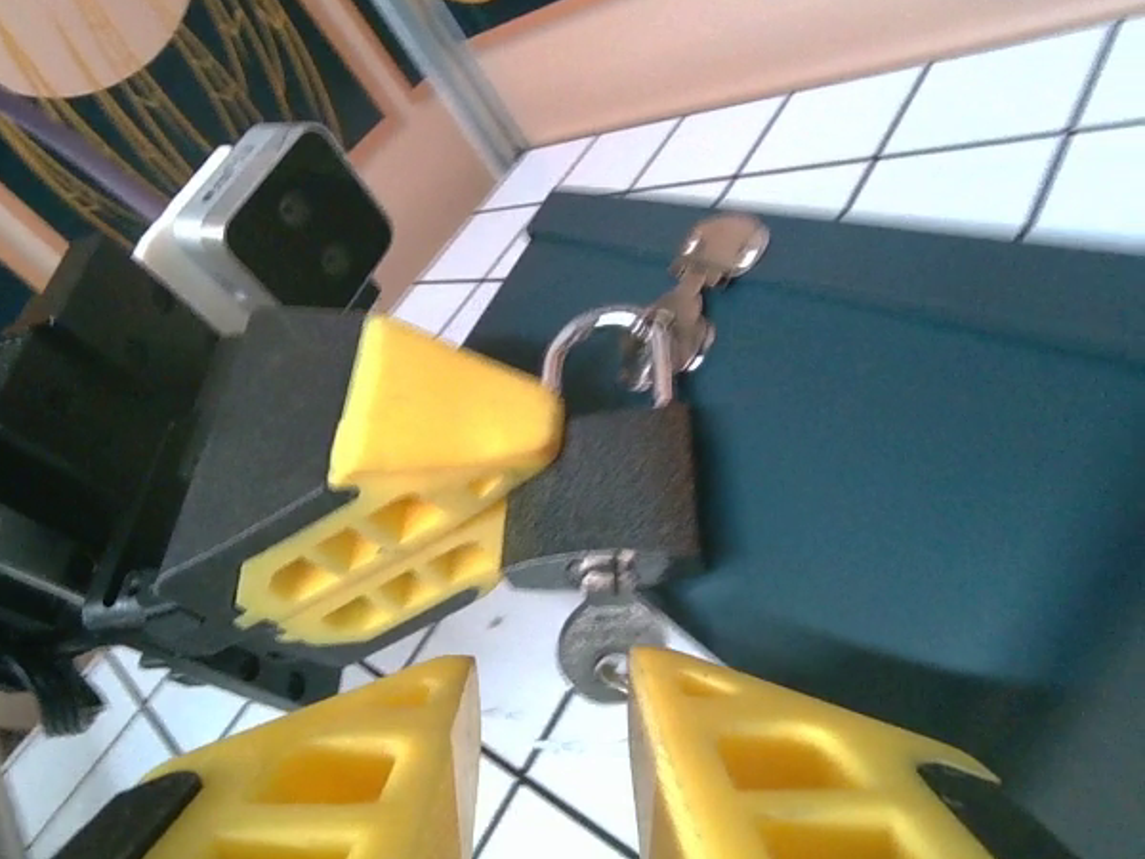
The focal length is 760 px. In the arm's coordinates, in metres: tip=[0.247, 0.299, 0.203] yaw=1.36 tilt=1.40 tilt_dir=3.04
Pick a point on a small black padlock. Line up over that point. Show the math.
Small black padlock: at (621, 485)
Going straight down, the gripper lands: below the picture
Gap right in the picture: about 0.012 m
Gap up in the picture: about 0.034 m
Picture right, in the arm's axes = (cos(yaw), sin(yaw)) = (cos(1.36), sin(1.36)) = (0.209, 0.978)
Picture up, in the arm's axes = (-sin(yaw), cos(yaw)) = (-0.978, 0.209)
Move = gap right * picture right + gap up * picture up = 0.012 * (0.209, 0.978) + 0.034 * (-0.978, 0.209) = (-0.031, 0.019) m
New position = tip + move = (0.247, 0.299) + (-0.031, 0.019) = (0.216, 0.318) m
Length of the move = sqrt((-0.031)^2 + 0.019^2) = 0.036 m
Lined up already (within 0.02 m)? 0.036 >= 0.02, so no
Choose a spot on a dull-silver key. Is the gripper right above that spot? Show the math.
Dull-silver key: at (602, 642)
Going straight down, the gripper lands: below the picture
Gap right in the picture: about 0.001 m
Gap up in the picture: about 0.016 m
Picture right, in the arm's axes = (cos(yaw), sin(yaw)) = (cos(1.36), sin(1.36)) = (0.209, 0.978)
Picture up, in the arm's axes = (-sin(yaw), cos(yaw)) = (-0.978, 0.209)
Move = gap right * picture right + gap up * picture up = 0.001 * (0.209, 0.978) + 0.016 * (-0.978, 0.209) = (-0.015, 0.004) m
New position = tip + move = (0.247, 0.299) + (-0.015, 0.004) = (0.232, 0.303) m
Length of the move = sqrt((-0.015)^2 + 0.004^2) = 0.016 m
Lined up (within 0.02 m)? 0.016 < 0.02, so yes
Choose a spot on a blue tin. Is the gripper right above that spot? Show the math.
Blue tin: at (916, 466)
Going straight down, the gripper lands: below the picture
Gap right in the picture: about 0.052 m
Gap up in the picture: about 0.030 m
Picture right, in the arm's axes = (cos(yaw), sin(yaw)) = (cos(1.36), sin(1.36)) = (0.209, 0.978)
Picture up, in the arm's axes = (-sin(yaw), cos(yaw)) = (-0.978, 0.209)
Move = gap right * picture right + gap up * picture up = 0.052 * (0.209, 0.978) + 0.030 * (-0.978, 0.209) = (-0.018, 0.057) m
New position = tip + move = (0.247, 0.299) + (-0.018, 0.057) = (0.229, 0.356) m
Length of the move = sqrt((-0.018)^2 + 0.057^2) = 0.060 m
Lined up (within 0.02 m)? 0.060 >= 0.02, so no
